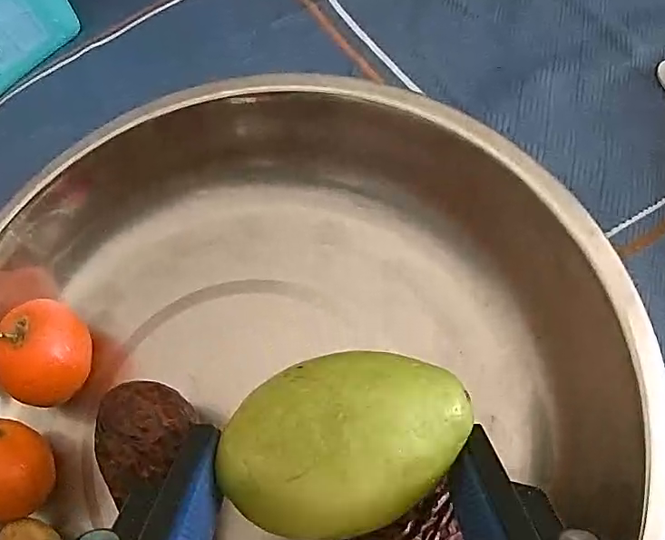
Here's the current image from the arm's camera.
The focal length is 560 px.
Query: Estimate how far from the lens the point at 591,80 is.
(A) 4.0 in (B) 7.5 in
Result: B
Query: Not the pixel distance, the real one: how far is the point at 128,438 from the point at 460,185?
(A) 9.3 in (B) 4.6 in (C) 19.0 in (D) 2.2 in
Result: B
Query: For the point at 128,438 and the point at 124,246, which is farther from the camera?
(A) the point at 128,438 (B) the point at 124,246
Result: B
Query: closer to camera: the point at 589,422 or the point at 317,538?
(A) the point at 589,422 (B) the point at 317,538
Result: B
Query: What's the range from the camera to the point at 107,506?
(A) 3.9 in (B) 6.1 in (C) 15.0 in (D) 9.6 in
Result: B
